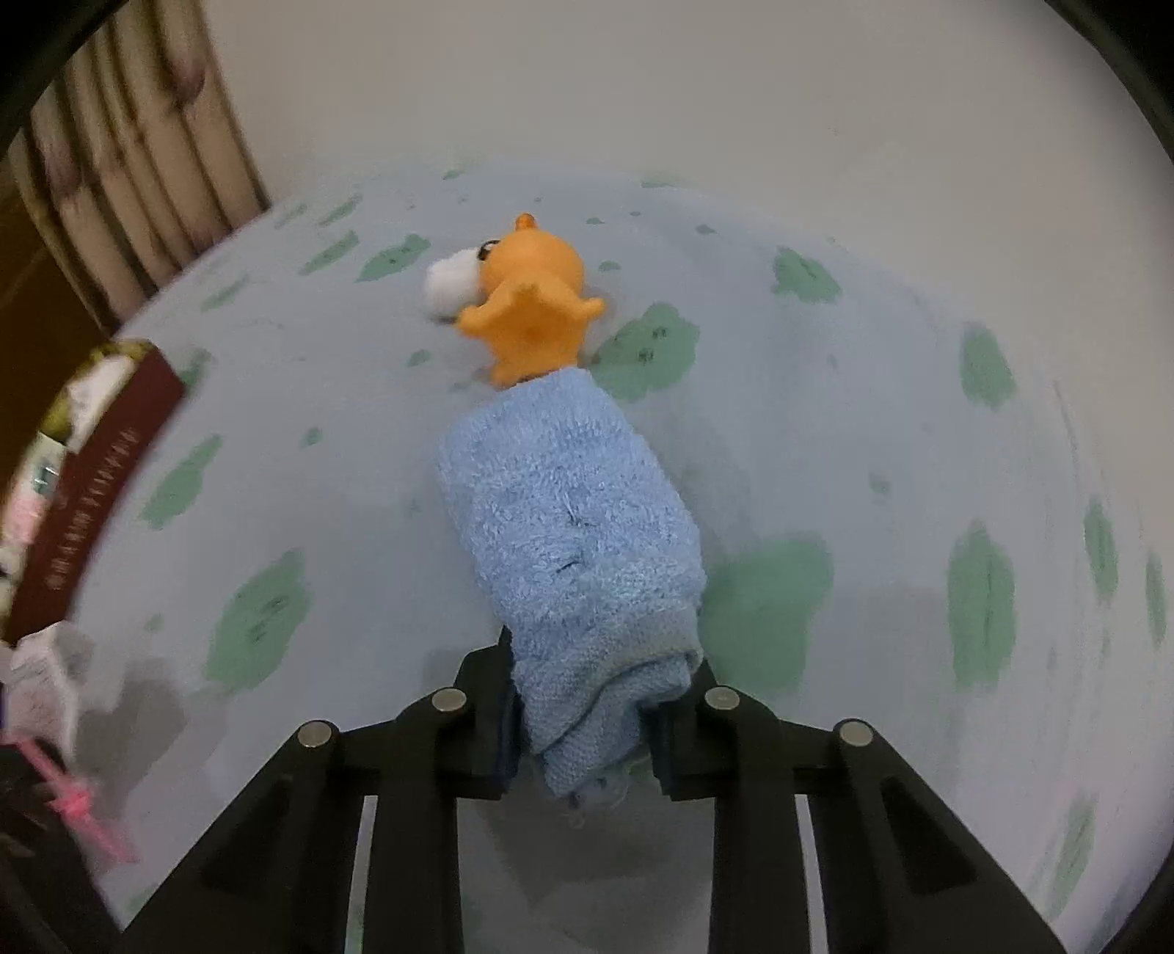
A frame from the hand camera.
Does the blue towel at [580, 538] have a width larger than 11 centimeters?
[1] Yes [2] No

[2] No

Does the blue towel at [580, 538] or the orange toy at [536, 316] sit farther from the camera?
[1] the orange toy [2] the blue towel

[1] the orange toy

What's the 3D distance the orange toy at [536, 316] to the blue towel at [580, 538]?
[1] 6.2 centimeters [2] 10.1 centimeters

[2] 10.1 centimeters

